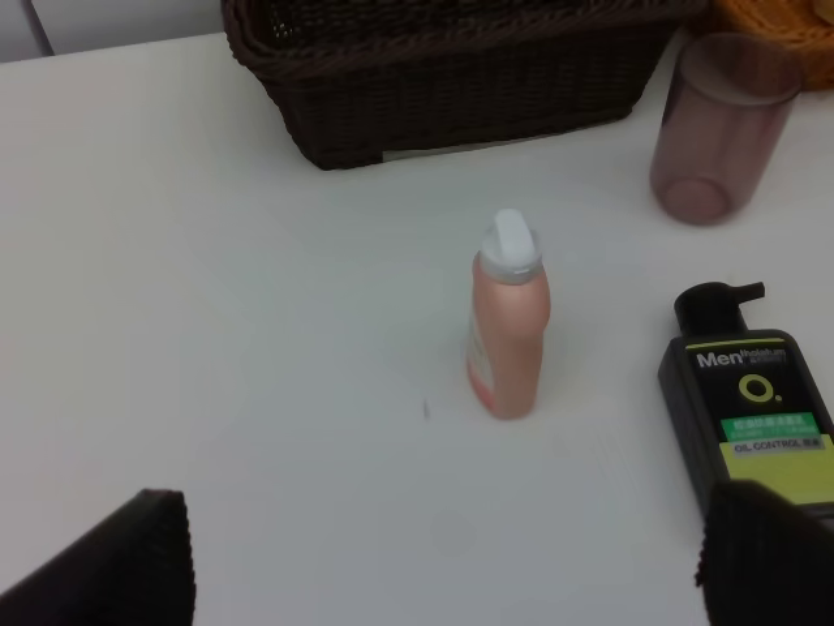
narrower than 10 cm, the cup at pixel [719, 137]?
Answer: yes
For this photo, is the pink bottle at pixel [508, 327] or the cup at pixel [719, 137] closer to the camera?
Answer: the pink bottle
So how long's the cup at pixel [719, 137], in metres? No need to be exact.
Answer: 0.11 m
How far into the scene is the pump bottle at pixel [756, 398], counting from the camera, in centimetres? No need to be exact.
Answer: 38 cm
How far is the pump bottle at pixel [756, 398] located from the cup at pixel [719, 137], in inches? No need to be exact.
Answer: 6 in
